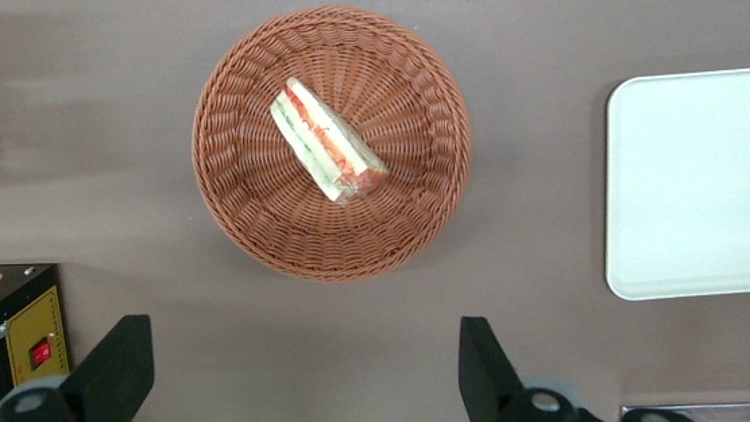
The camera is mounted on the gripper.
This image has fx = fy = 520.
One statement says the round reddish-brown wicker basket near 223,178 is right of the image centre; another says it is left. Which should be accepted, the second or the first? Answer: the second
Splitting the photo down the middle, which half would be wrong to throw away if the part of the round reddish-brown wicker basket near 223,178 is needed, left or right? Answer: left
